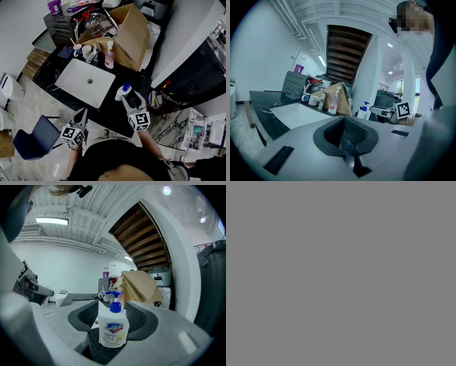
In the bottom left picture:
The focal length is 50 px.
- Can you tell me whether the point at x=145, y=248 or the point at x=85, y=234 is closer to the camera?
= point at x=145, y=248
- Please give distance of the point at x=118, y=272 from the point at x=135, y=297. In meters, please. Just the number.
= 2.89
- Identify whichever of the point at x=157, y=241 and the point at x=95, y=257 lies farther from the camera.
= point at x=95, y=257
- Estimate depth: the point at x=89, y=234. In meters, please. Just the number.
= 1.69
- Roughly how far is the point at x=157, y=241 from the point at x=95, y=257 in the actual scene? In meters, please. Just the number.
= 2.59
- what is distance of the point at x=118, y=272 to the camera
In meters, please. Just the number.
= 3.20
